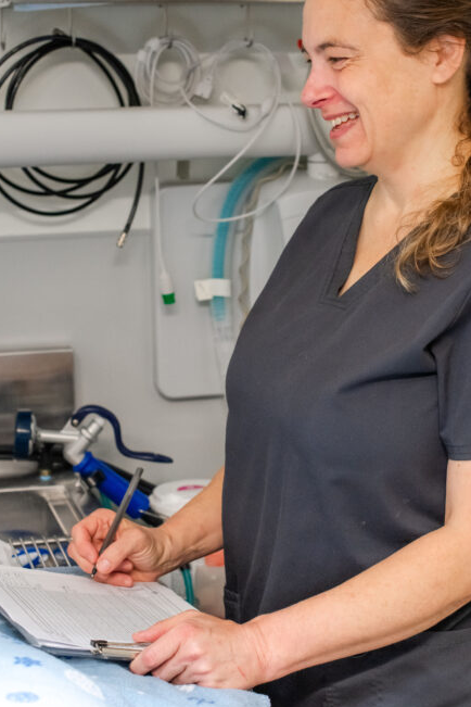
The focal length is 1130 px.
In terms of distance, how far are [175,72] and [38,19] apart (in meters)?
0.25

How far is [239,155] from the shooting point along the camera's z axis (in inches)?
74.4

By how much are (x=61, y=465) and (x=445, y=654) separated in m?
0.99

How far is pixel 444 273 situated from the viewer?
3.74 feet

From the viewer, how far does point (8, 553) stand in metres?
1.48

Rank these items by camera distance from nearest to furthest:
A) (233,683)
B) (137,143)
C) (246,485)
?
1. (233,683)
2. (246,485)
3. (137,143)

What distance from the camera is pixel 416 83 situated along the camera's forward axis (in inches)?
47.7

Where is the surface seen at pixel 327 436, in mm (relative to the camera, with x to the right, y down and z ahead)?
(94, 84, 1156)

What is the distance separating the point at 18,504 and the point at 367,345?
3.13ft

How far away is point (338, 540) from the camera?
1179 millimetres

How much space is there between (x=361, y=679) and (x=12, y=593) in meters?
0.38

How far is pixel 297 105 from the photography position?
191cm

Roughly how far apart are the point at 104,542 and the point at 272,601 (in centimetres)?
21

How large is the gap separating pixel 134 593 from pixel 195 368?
0.88 metres

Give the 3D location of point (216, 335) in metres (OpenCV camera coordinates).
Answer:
(-0.04, -0.03, 2.11)

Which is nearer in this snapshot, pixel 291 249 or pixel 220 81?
pixel 291 249

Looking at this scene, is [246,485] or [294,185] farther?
[294,185]

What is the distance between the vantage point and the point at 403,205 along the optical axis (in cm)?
128

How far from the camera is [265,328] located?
4.38 ft

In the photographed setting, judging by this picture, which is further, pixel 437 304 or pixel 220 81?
pixel 220 81

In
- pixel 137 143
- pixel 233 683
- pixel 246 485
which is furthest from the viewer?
pixel 137 143

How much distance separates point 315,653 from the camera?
107 cm

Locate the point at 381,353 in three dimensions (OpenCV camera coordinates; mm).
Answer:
(148, 0, 1145)
